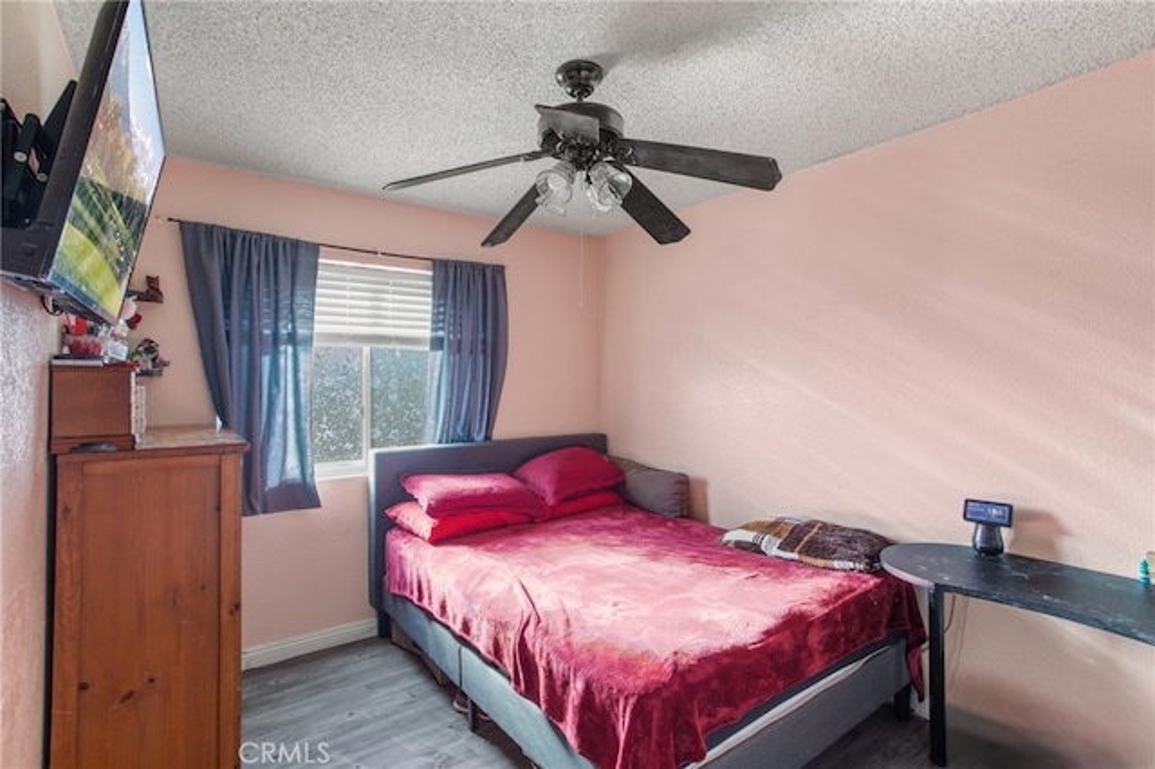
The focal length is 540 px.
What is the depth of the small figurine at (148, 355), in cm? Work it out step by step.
Endpoints: (138, 342), (160, 376)
Real span ~ 19.2 cm
Span in the image = sqrt((160 - 138)**2 + (376 - 342)**2) = 40 px
Distance from the camera = focal length * real span / span in the image = 540 * 19.2 / 40 = 259.2 cm
